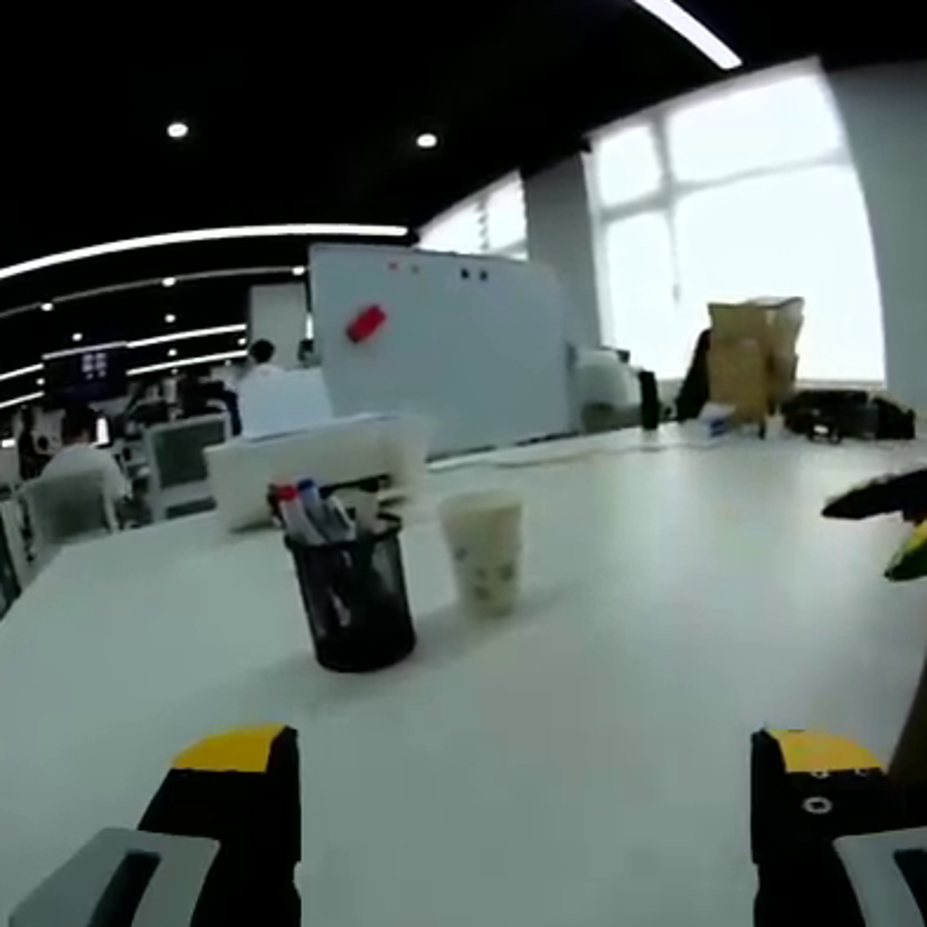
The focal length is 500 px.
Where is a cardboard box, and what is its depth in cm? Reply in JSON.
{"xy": [754, 358], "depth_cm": 147.0}
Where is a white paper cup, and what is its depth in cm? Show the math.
Position in the image: (483, 551)
Edge pixels: (450, 555), (521, 555)
Size in pixels = 521 - 450 = 71 px
Physical size ≈ 5.8 cm
Depth = focal length * physical size / size in pixels = 500 * 5.8 / 71 = 40.8 cm
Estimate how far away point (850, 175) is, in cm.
152.1
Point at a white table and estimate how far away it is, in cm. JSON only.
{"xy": [565, 716], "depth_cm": 27.1}
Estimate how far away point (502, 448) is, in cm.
151.7
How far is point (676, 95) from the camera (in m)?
1.968
